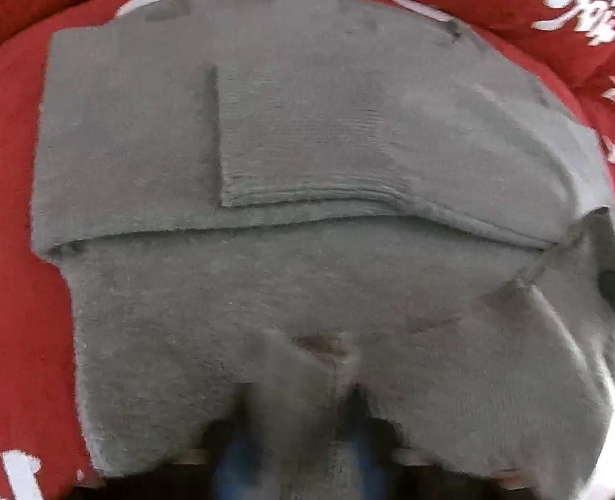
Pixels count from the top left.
Operator: Estimate how far from the lens point column 495, row 63 is. Tell me briefly.
Robot: About 26.0 cm.
Operator: Estimate how far from the lens point column 164, row 140 is. Tell me briefly.
Robot: 13.7 cm from the camera.
Operator: Please compute the straight-line distance between point column 495, row 63 and point column 318, row 207. Tell me briefly.
Robot: It's about 27.8 cm.
Operator: is point column 57, row 297 closer than 20 cm to the camera
Robot: yes
Operator: If you stretched a string from point column 544, row 84 straight to point column 164, row 140, how long would it be? Tell me briefly.
Robot: Somewhere around 41.8 cm.
Operator: Point column 74, row 461 and point column 544, row 84: which of them is farther from the lens? Tell me briefly.
Robot: Point column 544, row 84 is further.
